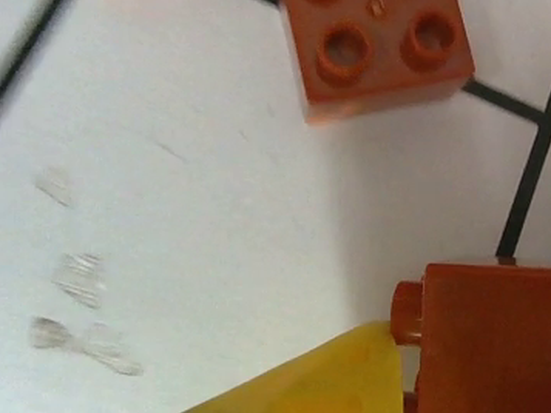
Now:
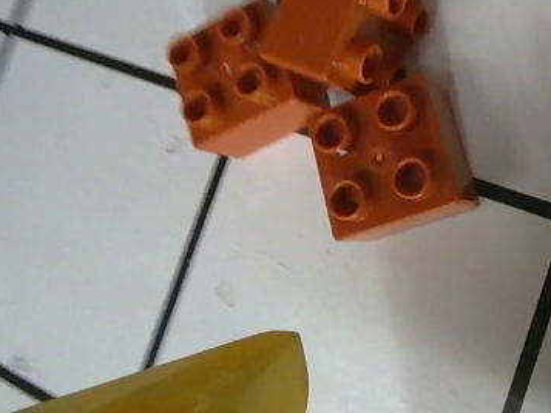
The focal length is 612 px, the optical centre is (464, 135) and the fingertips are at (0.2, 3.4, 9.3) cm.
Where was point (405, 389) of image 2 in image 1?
[349, 310]
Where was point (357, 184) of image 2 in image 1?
[361, 30]
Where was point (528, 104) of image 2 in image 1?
out of view
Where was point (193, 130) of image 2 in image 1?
out of view
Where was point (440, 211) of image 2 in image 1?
[439, 87]
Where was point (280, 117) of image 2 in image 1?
out of view
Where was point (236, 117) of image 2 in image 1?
out of view
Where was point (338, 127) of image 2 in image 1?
out of view
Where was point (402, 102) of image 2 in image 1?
out of view
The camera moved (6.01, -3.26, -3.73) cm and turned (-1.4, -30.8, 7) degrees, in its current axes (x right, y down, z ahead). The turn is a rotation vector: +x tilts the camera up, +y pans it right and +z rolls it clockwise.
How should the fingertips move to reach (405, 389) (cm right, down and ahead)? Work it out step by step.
Same point in image 1: (349, 310)
Lens distortion: small
Corrected for the turn = (349, 310) rotated by (1.4, 30.8, -7) degrees = (711, 295)
Shift in x = 711 - 405 = 306 px
Pixels from centre = 711 - 464 = 247 px
Depth = (focal length * move right - pixels from centre * move ahead) / shift = (612 * 6.01 - 247 * (-3.73)) / 306 = (3678.12 - (-921.31)) / 306 = 4599.43 / 306 = 15.0 cm
Right of the camera = (x - centre x) * depth / focal length = (405 - 464) * 15.0 / 612 = -1.4 cm
Down from the camera = (y - centre y) * depth / focal length = (389 - 135) * 15.0 / 612 = 6.2 cm
From the fingertips = (right, down, depth) - fingertips = (-1.4, 6.2, 15.0) - (0.2, 3.4, 9.3) = (-1.6, 2.8, 5.7) cm
Is that point where the fingertips would close? no
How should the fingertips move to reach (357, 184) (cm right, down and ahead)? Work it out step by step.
Same point in image 1: (361, 30)
Lens distortion: small
Corrected for the turn = (361, 30) rotated by (1.4, 30.8, -7) degrees = (687, 1)
Shift in x = 687 - 357 = 330 px
Pixels from centre = 687 - 464 = 223 px
Depth = (focal length * move right - pixels from centre * move ahead) / shift = (612 * 6.01 - 223 * (-3.73)) / 330 = (3678.12 - (-831.79)) / 330 = 4509.91 / 330 = 13.7 cm
Right of the camera = (x - centre x) * depth / focal length = (357 - 464) * 13.7 / 612 = -2.4 cm
Down from the camera = (y - centre y) * depth / focal length = (184 - 135) * 13.7 / 612 = 1.1 cm
From the fingertips = (right, down, depth) - fingertips = (-2.4, 1.1, 13.7) - (0.2, 3.4, 9.3) = (-2.6, -2.3, 4.4) cm
Is that point where the fingertips would close? no
